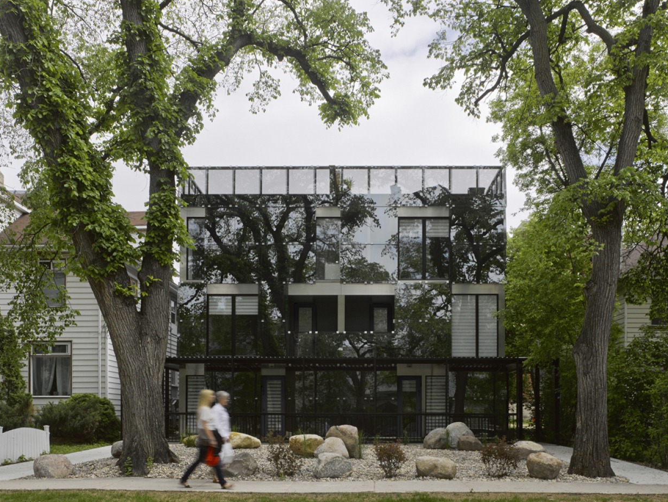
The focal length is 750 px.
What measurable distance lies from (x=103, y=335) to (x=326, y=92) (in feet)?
45.0

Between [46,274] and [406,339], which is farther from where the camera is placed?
[406,339]

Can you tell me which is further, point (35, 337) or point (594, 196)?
point (35, 337)

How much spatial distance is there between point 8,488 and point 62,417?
11948 millimetres

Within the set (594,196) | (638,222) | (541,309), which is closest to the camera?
(594,196)

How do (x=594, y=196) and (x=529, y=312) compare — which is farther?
(x=529, y=312)

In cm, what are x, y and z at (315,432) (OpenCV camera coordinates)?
(-59, 592, 2455)

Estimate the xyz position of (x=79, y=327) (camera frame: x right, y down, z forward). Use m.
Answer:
(-9.50, 2.84, 27.92)

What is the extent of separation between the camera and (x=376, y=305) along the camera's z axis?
27478 millimetres

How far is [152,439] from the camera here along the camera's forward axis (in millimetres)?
15233

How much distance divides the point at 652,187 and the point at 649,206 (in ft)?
1.43

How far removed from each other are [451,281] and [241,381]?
8.05m

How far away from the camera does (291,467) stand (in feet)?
47.6

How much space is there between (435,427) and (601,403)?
1026 cm

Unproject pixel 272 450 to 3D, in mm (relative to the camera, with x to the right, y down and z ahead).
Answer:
(-1204, 3892, 14605)

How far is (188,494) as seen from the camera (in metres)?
11.7

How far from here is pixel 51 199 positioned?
14.7m

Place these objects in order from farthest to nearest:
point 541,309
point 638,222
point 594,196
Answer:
point 541,309 → point 638,222 → point 594,196

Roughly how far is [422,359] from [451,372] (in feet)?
5.68

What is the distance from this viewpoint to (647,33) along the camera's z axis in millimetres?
15337

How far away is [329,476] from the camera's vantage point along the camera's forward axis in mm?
14331

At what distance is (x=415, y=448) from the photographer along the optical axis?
2168 centimetres

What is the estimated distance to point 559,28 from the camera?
1835 centimetres
